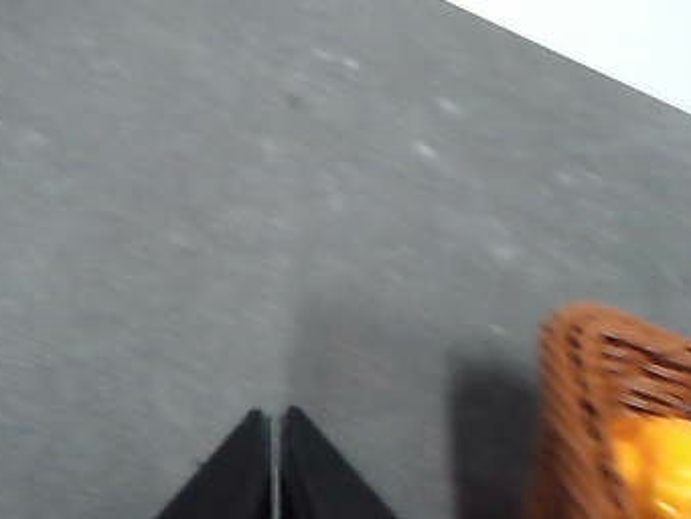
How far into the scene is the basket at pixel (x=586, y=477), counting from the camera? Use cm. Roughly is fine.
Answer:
24 cm
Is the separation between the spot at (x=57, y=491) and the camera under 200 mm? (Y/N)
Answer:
N
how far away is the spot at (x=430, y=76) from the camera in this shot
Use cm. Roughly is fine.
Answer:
60 cm
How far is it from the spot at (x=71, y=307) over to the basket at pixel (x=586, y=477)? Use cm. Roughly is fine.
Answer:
17 cm
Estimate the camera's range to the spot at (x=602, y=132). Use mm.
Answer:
669 mm
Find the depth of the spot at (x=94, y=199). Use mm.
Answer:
347 mm
